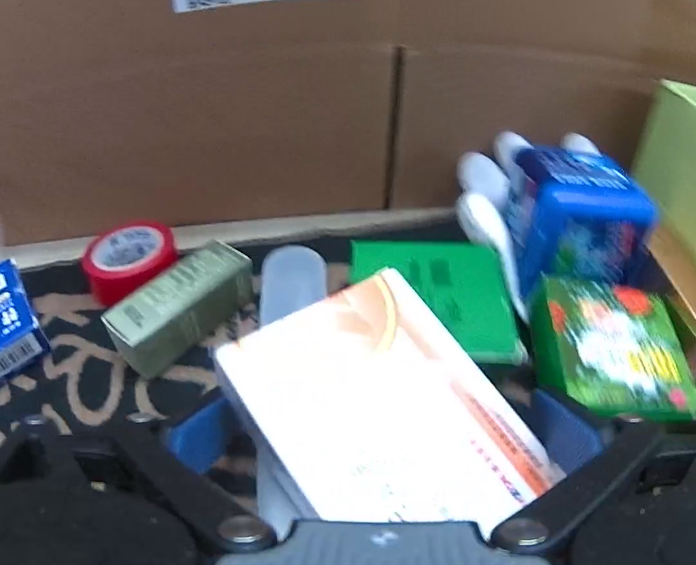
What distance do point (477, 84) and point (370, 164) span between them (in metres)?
0.070

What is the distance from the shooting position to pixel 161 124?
212 millimetres

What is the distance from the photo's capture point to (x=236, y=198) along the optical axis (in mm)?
249

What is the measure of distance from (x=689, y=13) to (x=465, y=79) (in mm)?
156

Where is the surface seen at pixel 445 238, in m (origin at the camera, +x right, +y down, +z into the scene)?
(0.051, -0.023, 0.248)

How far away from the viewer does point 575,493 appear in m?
0.067

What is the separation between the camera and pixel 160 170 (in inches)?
9.02

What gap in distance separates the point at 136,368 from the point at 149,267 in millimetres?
49

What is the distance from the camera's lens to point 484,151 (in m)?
0.252

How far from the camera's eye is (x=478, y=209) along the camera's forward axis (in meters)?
0.217

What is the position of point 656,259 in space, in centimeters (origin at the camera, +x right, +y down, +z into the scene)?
(14.0, -1.0, 18.6)

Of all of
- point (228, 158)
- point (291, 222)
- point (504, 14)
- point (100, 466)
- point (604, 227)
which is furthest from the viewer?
point (291, 222)

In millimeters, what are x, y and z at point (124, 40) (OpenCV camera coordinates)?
(-102, -107, 179)

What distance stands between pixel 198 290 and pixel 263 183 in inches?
3.36

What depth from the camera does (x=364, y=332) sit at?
0.472 ft

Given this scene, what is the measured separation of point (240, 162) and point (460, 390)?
0.162 metres

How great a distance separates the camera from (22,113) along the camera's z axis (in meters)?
0.189

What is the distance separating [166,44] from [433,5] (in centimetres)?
12.2

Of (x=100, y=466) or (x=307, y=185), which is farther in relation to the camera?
(x=307, y=185)

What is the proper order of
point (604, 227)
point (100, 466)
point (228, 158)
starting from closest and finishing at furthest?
point (100, 466), point (604, 227), point (228, 158)

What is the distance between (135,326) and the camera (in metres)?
0.167

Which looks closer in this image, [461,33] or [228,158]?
[461,33]

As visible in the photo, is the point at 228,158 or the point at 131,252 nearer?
the point at 131,252
